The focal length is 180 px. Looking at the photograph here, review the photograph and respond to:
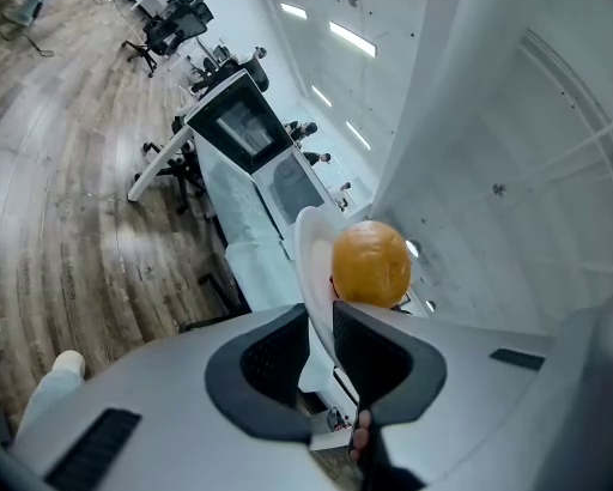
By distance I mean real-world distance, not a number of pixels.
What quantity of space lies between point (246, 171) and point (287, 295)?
517mm

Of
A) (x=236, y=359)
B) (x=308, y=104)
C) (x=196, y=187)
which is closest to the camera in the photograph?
(x=236, y=359)

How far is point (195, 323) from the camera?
2.746ft

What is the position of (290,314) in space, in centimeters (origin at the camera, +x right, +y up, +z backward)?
(-0.9, -3.9, -10.1)

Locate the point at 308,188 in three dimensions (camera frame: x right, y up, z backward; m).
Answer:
(0.006, 0.214, -0.656)

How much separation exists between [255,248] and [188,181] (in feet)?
4.256

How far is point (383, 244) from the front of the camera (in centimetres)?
11.7

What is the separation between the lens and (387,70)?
2.260 meters

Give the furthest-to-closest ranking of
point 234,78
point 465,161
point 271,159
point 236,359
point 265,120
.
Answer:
1. point 465,161
2. point 271,159
3. point 265,120
4. point 234,78
5. point 236,359

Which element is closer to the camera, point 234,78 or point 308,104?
point 234,78

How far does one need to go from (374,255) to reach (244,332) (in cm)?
8.8

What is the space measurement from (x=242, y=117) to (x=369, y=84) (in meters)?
4.224

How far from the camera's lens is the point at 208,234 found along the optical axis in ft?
4.618

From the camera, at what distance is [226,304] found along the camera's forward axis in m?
1.129

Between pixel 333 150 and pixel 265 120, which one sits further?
pixel 333 150

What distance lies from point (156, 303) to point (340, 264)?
1.054 meters

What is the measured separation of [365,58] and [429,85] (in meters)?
2.941

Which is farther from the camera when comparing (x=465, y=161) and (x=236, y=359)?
(x=465, y=161)

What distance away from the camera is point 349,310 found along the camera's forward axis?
100 mm

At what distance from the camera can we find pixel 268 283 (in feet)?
1.659

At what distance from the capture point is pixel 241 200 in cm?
56.1

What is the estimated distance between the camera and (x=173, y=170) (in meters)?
1.123

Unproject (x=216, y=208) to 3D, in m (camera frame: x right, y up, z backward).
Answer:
(-0.303, 0.115, -0.562)
